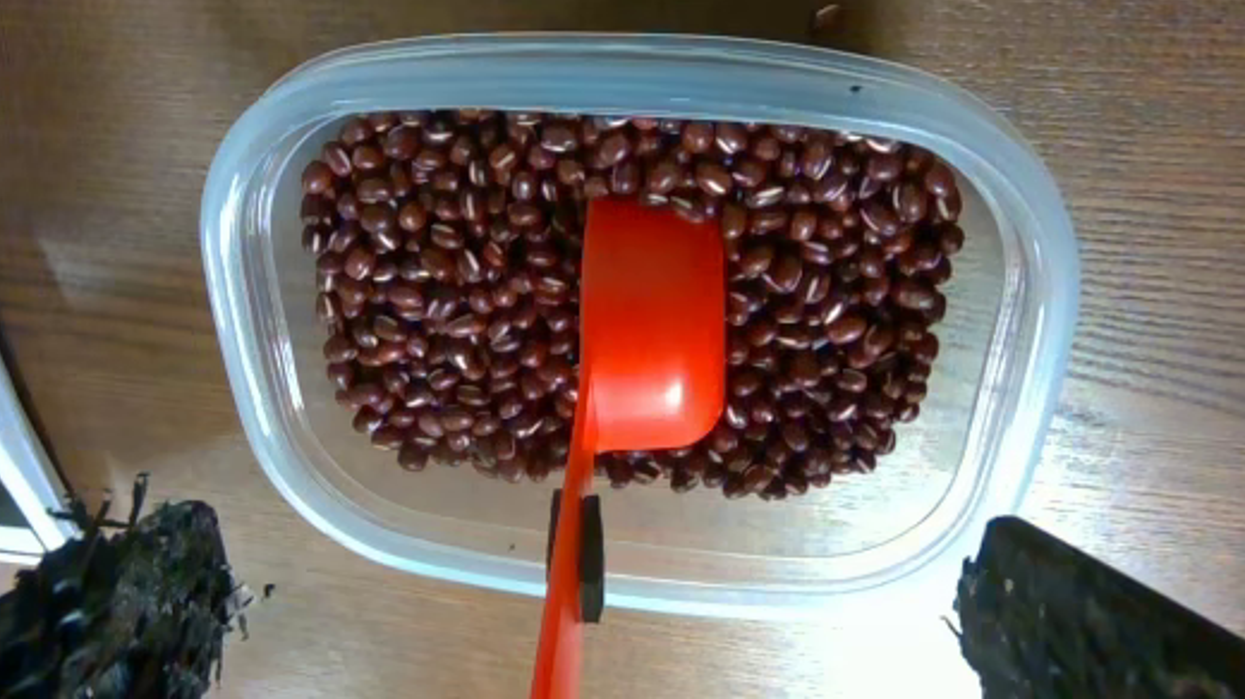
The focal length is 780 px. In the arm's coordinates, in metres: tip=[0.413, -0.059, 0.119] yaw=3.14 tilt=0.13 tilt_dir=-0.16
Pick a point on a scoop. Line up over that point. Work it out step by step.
Scoop: at (652, 254)
Spot straight below the gripper: (649, 322)
Offset right in the image ~ 0.000 m
Offset up in the image ~ 0.010 m
Image right, in the arm's axes = (cos(yaw), sin(yaw)) = (cos(3.14), sin(3.14)) = (-1.000, 0.002)
Image up, in the arm's axes = (-sin(yaw), cos(yaw)) = (-0.002, -1.000)
Move = offset right * image right + offset up * image up = 0.000 * (-1.000, 0.002) + 0.010 * (-0.002, -1.000) = (0.000, -0.010) m
New position = tip + move = (0.413, -0.059) + (0.000, -0.010) = (0.413, -0.069) m
Length of the move = sqrt(0.000**2 + (-0.010)**2) = 0.010 m
Lined up before the move (within 0.02 m)? 0.010 < 0.02, so yes
